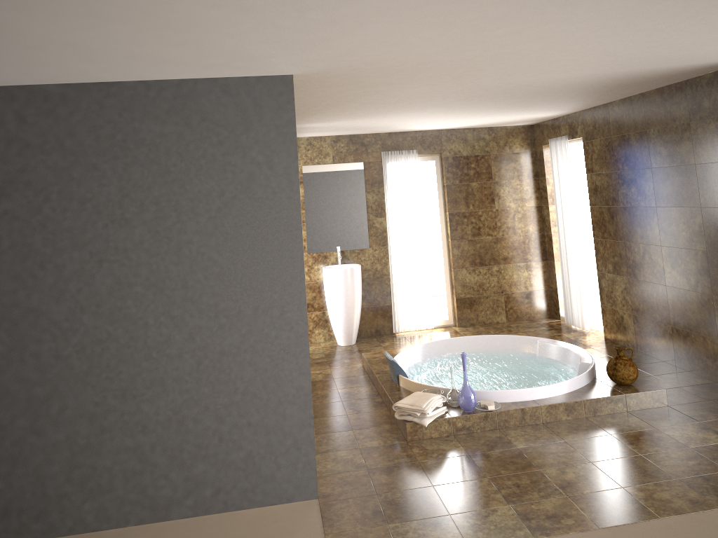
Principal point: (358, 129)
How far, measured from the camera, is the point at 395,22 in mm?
2777

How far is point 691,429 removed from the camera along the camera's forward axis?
13.4 ft

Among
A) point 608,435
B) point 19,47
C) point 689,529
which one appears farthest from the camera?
point 608,435

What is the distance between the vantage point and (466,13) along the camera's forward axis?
2.72 m

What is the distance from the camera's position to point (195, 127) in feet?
12.0

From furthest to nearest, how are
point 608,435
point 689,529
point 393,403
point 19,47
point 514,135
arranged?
1. point 514,135
2. point 393,403
3. point 608,435
4. point 689,529
5. point 19,47

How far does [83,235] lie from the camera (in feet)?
11.4

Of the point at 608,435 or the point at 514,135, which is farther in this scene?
the point at 514,135

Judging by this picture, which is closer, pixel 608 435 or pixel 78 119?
pixel 78 119

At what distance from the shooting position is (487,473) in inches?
144

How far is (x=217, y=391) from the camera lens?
349 centimetres

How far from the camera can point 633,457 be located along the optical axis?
3.74 meters

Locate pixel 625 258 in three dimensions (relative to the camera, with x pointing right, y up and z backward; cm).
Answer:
(269, -130, -613)

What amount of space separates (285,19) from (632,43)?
2.14 meters

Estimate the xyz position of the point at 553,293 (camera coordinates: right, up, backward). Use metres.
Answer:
(2.48, -2.09, -7.73)

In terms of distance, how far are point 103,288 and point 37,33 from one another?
5.25ft

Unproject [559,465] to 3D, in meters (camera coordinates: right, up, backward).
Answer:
(1.22, -2.05, -3.70)

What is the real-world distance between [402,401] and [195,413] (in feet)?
5.26

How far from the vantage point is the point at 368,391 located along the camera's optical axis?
5.36 metres

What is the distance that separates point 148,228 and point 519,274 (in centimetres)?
552

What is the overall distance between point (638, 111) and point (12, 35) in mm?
5243

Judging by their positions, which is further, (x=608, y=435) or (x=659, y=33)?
(x=608, y=435)

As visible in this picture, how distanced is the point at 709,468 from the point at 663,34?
2534 millimetres
